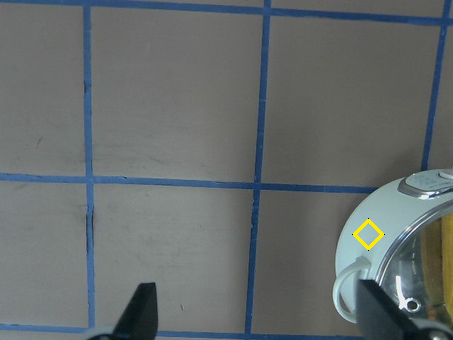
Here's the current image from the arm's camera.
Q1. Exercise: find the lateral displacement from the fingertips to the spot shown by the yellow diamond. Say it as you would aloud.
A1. right sixteen centimetres

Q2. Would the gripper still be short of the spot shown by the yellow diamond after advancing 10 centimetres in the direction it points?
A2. yes

